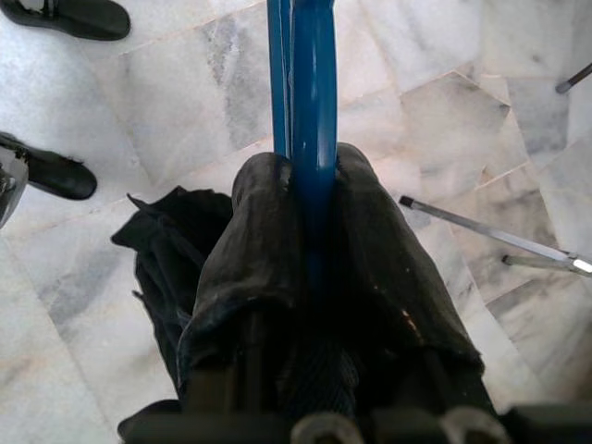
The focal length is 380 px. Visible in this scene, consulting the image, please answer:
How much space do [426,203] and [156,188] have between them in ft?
2.06

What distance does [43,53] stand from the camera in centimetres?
63.4

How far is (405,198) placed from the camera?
0.90m

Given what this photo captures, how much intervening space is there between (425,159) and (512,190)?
0.29 m

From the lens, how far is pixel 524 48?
944mm

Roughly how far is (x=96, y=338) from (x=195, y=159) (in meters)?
0.40

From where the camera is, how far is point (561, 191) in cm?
104.8

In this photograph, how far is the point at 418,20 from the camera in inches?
33.63

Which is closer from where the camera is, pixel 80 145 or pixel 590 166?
pixel 80 145

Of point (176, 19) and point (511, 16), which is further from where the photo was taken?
point (511, 16)

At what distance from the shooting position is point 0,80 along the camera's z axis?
2.039ft

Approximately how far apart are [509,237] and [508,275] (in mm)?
358

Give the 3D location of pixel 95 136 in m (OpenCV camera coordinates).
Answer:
(-0.363, -0.146, 0.675)

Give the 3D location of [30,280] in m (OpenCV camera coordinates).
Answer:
(-0.483, 0.116, 0.678)

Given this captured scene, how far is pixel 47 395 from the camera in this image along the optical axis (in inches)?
28.29

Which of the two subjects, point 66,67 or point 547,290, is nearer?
point 66,67

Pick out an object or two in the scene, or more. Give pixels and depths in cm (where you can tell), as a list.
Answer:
- pale marble floor (166, 103): 70.7 cm
- blue hanger (303, 110)
- black garment (162, 268)

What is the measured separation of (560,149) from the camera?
1025mm
